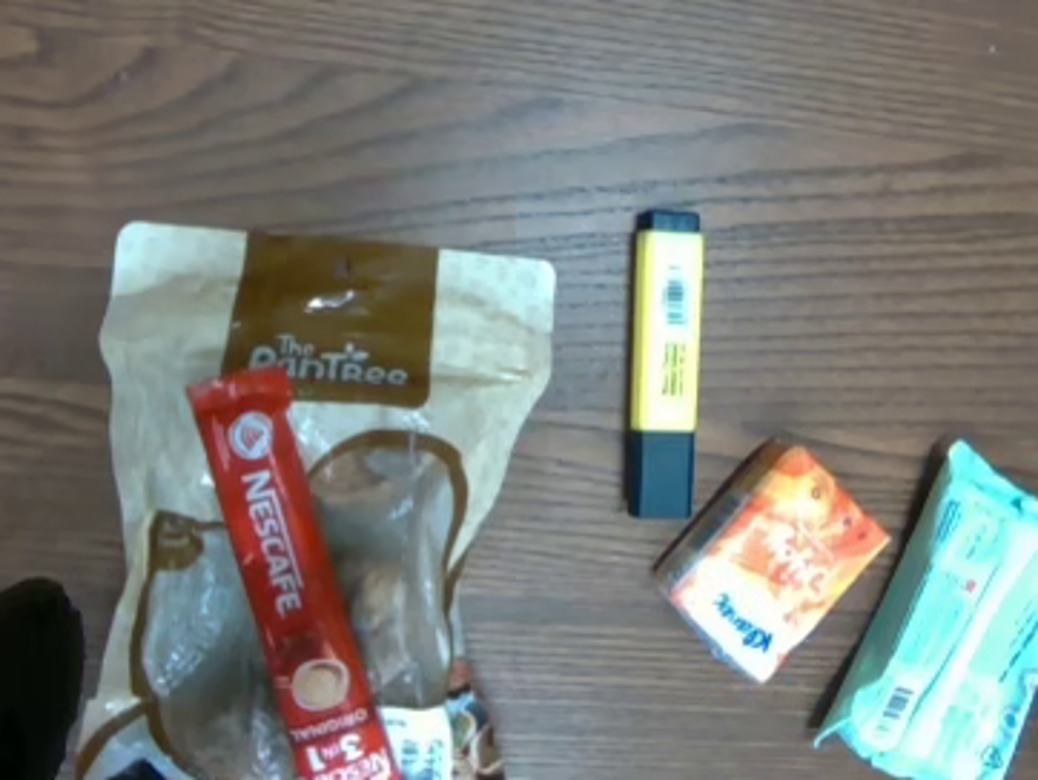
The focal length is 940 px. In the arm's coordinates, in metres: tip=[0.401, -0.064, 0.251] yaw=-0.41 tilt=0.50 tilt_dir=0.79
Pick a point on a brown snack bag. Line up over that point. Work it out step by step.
Brown snack bag: at (400, 328)
Going straight down, the gripper lands at: (431, 408)
Offset right in the image ≈ -0.011 m
Offset up in the image ≈ 0.027 m
Image right, in the arm's axes = (cos(yaw), sin(yaw)) = (cos(-0.41), sin(-0.41)) = (0.917, -0.399)
Image up, in the arm's axes = (-sin(yaw), cos(yaw)) = (0.399, 0.917)
Move = offset right × image right + offset up × image up = -0.011 × (0.917, -0.399) + 0.027 × (0.399, 0.917) = (0.001, 0.029) m
Target = tip + move = (0.401, -0.064) + (0.001, 0.029) = (0.402, -0.035) m
Length of the move = √(0.001² + 0.029²) = 0.029 m
Lined up already (within 0.02 m)? 0.029 ≥ 0.02, so no
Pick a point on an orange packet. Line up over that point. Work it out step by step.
Orange packet: at (781, 543)
Going straight down, the gripper lands at: (431, 408)
Offset right in the image ≈ 0.128 m
Offset up in the image ≈ -0.052 m
Image right, in the arm's axes = (cos(yaw), sin(yaw)) = (cos(-0.41), sin(-0.41)) = (0.917, -0.399)
Image up, in the arm's axes = (-sin(yaw), cos(yaw)) = (0.399, 0.917)
Move = offset right × image right + offset up × image up = 0.128 × (0.917, -0.399) + (-0.052) × (0.399, 0.917) = (0.097, -0.099) m
Target = tip + move = (0.401, -0.064) + (0.097, -0.099) = (0.498, -0.163) m
Length of the move = √(0.097² + (-0.099)²) = 0.139 m
Lined up already (within 0.02 m)? 0.139 ≥ 0.02, so no
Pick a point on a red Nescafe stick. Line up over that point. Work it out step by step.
Red Nescafe stick: at (342, 761)
Going straight down, the gripper lands at: (431, 408)
Offset right in the image ≈ -0.029 m
Offset up in the image ≈ -0.115 m
Image right, in the arm's axes = (cos(yaw), sin(yaw)) = (cos(-0.41), sin(-0.41)) = (0.917, -0.399)
Image up, in the arm's axes = (-sin(yaw), cos(yaw)) = (0.399, 0.917)
Move = offset right × image right + offset up × image up = -0.029 × (0.917, -0.399) + (-0.115) × (0.399, 0.917) = (-0.072, -0.094) m
Target = tip + move = (0.401, -0.064) + (-0.072, -0.094) = (0.329, -0.158) m
Length of the move = √((-0.072)² + (-0.094)²) = 0.118 m
Lined up already (within 0.02 m)? 0.118 ≥ 0.02, so no
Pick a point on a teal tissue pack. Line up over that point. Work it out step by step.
Teal tissue pack: at (999, 572)
Going straight down, the gripper lands at: (431, 408)
Offset right in the image ≈ 0.220 m
Offset up in the image ≈ -0.067 m
Image right, in the arm's axes = (cos(yaw), sin(yaw)) = (cos(-0.41), sin(-0.41)) = (0.917, -0.399)
Image up, in the arm's axes = (-sin(yaw), cos(yaw)) = (0.399, 0.917)
Move = offset right × image right + offset up × image up = 0.220 × (0.917, -0.399) + (-0.067) × (0.399, 0.917) = (0.175, -0.149) m
Target = tip + move = (0.401, -0.064) + (0.175, -0.149) = (0.576, -0.213) m
Length of the move = √(0.175² + (-0.149)²) = 0.230 m
Lined up already (within 0.02 m)? 0.230 ≥ 0.02, so no
